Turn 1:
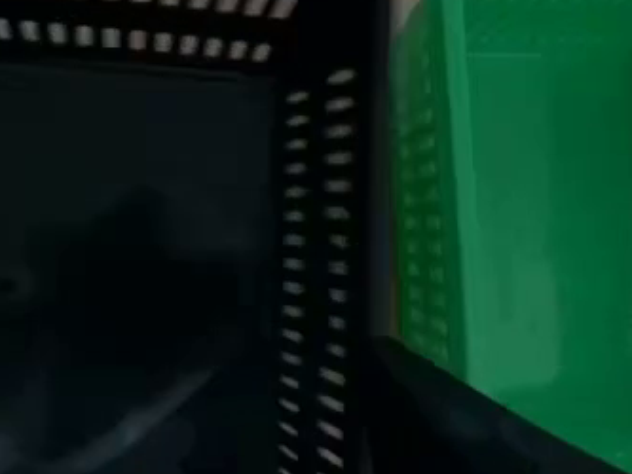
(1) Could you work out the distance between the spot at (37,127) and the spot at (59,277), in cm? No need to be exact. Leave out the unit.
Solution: 6
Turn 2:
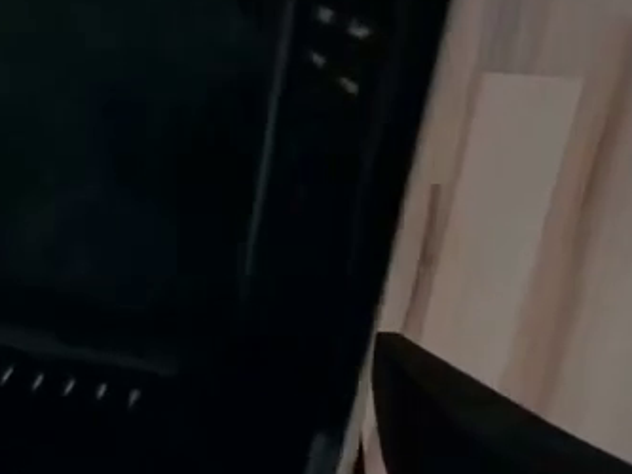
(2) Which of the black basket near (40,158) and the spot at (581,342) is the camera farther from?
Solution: spot at (581,342)
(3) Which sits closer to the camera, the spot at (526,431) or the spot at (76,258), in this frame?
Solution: spot at (526,431)
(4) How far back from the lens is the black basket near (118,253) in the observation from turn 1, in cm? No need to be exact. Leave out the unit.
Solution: 25
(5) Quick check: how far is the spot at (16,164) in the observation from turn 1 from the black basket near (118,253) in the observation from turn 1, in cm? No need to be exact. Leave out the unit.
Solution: 5
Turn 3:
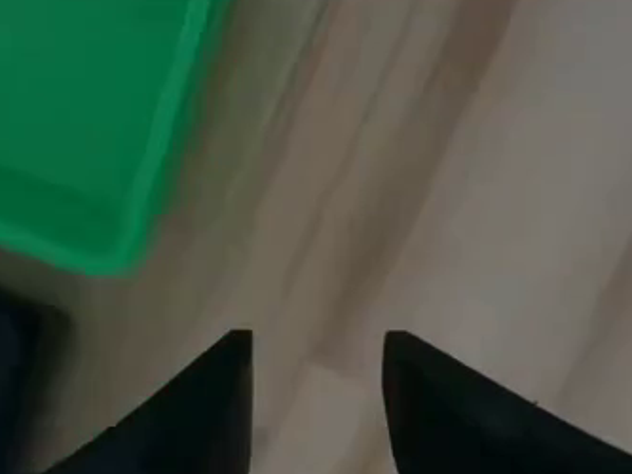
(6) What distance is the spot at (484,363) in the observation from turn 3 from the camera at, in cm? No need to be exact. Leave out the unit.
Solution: 35
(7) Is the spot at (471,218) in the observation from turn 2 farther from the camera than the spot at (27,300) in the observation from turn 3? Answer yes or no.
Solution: no
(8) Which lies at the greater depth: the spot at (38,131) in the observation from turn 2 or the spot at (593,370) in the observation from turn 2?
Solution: spot at (593,370) in the observation from turn 2
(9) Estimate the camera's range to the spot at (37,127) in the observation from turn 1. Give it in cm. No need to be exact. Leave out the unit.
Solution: 24
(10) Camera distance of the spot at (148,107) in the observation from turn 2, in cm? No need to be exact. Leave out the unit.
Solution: 20
